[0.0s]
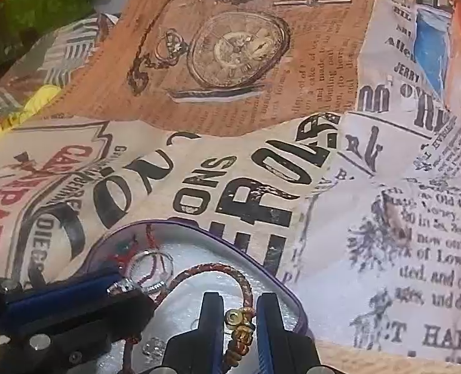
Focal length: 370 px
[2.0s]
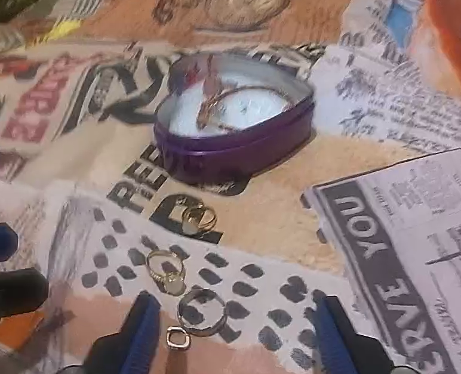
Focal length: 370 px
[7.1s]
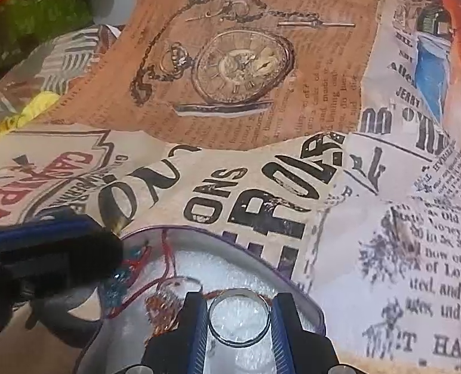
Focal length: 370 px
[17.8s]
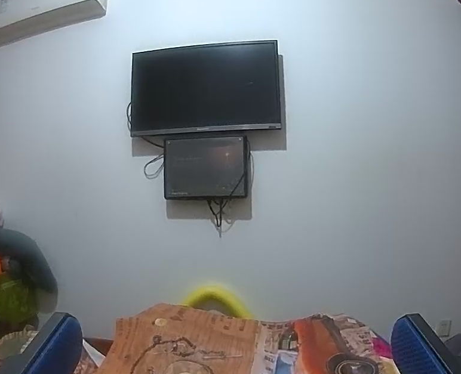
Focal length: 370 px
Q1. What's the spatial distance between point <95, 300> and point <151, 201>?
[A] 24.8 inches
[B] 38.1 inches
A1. A

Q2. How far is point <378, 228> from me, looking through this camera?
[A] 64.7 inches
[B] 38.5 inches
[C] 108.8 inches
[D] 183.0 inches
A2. A

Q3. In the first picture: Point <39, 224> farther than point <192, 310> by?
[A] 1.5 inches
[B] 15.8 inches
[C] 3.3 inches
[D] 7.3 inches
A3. C

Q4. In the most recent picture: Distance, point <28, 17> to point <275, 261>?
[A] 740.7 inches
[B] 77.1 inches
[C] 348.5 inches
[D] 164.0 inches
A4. B

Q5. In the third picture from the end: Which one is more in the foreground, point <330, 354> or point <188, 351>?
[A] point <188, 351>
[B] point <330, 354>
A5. B

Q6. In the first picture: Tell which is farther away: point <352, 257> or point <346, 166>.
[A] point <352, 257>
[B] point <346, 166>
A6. B

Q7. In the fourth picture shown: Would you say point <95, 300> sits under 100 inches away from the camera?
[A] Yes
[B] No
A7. A

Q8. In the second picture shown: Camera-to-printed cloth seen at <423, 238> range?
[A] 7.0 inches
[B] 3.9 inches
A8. A

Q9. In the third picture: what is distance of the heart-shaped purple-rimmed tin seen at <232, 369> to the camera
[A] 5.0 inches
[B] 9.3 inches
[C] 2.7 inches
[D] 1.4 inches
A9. A

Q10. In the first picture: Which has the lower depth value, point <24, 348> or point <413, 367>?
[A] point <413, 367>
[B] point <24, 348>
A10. B

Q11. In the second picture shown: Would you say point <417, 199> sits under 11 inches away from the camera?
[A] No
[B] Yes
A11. B

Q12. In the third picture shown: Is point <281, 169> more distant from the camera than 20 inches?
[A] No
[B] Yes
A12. A

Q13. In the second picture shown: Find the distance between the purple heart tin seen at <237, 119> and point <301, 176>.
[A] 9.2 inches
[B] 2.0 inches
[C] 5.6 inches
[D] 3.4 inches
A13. B

